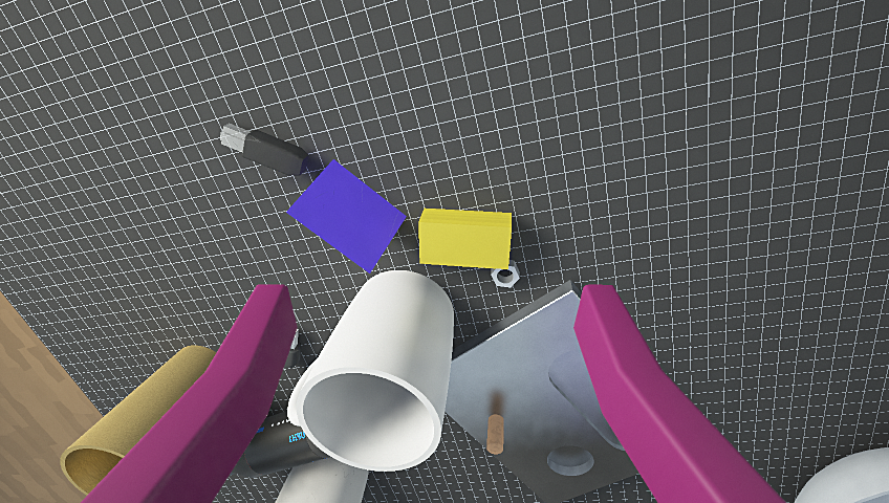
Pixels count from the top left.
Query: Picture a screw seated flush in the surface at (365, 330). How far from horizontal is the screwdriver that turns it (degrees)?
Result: 1 deg
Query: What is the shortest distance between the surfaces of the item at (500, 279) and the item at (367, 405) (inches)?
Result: 1.4 inches
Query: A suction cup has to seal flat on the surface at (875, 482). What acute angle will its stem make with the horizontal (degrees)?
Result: 8 deg
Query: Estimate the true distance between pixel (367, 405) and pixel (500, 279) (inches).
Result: 4.7 inches
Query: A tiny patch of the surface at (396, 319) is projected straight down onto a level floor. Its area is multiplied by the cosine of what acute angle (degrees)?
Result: 88 deg
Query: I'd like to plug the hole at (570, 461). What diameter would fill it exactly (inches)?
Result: 1.4 inches
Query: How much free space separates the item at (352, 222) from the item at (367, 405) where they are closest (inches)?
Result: 0.9 inches
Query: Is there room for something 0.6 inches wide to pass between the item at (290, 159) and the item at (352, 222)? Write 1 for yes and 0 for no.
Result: 0
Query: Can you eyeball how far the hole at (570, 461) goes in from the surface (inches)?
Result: 0.3 inches
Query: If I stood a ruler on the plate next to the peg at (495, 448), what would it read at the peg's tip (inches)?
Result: 1.0 inches
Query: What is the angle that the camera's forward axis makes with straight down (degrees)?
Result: 30 deg
